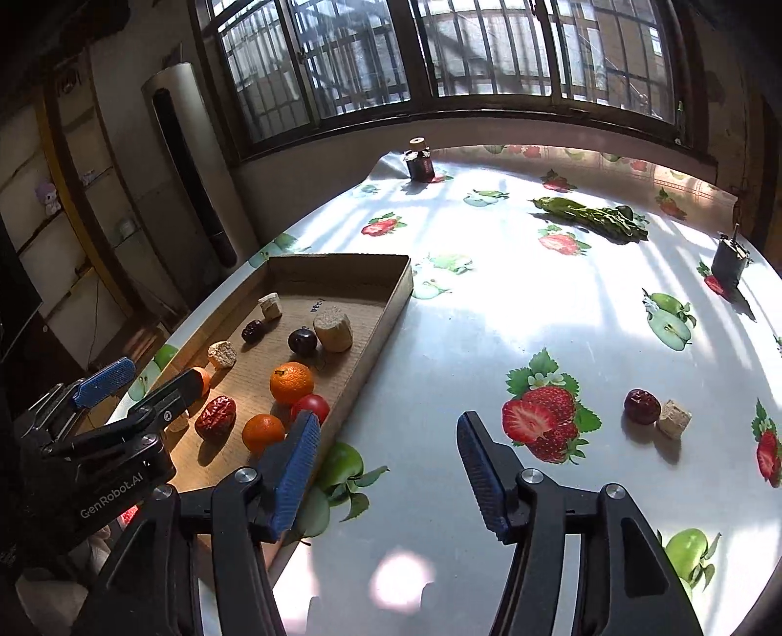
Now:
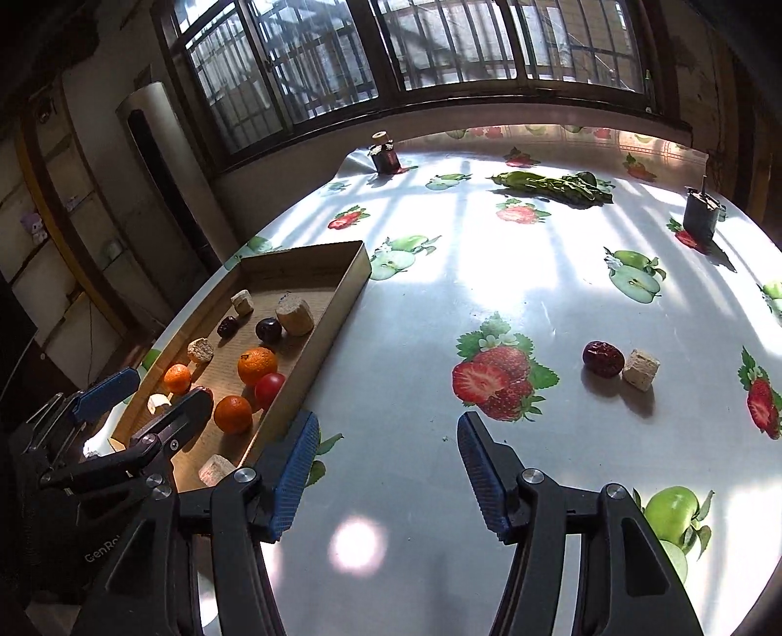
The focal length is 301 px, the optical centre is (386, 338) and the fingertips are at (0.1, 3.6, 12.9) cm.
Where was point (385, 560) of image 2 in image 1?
[430, 596]
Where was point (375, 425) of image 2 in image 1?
[421, 459]
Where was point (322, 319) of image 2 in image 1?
[370, 340]
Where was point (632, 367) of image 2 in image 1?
[668, 418]
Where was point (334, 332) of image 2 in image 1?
[376, 354]
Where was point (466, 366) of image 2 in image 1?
[515, 404]
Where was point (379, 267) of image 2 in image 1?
[421, 285]
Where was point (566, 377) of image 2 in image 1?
[608, 422]
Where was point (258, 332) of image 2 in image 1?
[291, 343]
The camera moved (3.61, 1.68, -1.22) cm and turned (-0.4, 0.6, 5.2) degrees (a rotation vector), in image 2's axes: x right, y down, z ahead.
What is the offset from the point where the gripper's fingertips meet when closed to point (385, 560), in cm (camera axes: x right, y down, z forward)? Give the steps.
In image 1: (430, 596)
Lens distortion: too large to triangulate
Estimated depth ≈ 13.2 cm
Right of the camera ≈ -0.1 cm
Down from the camera ≈ 12.2 cm
From the fingertips = (right, down, depth) - fingertips = (-0.1, 12.2, 13.2) - (0.1, 3.6, 12.9) = (-0.2, 8.6, 0.3) cm
Between the fingers? no
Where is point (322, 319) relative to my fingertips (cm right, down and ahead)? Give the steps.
In image 1: (370, 340)
Lens distortion: small
With the camera's turn undone = (370, 340) rotated by (0.4, -0.6, -5.2) degrees = (367, 339)
Disparity in x = 367 - 322 = 45 px
Pixels from centre = 367 - 386 = -19 px
Depth = (focal length * move right - pixels from centre * move ahead) / disparity = (301 * 3.61 - (-19) * (-1.22)) / 45 = (1086.61 - 23.18) / 45 = 1063.43 / 45 = 23.6 cm
Right of the camera = (x - centre x) * depth / focal length = (322 - 386) * 23.6 / 301 = -5.0 cm
Down from the camera = (y - centre y) * depth / focal length = (319 - 338) * 23.6 / 301 = -1.5 cm
From the fingertips = (right, down, depth) - fingertips = (-5.0, -1.5, 23.6) - (0.1, 3.6, 12.9) = (-5.1, -5.1, 10.7) cm
Between the fingers? no
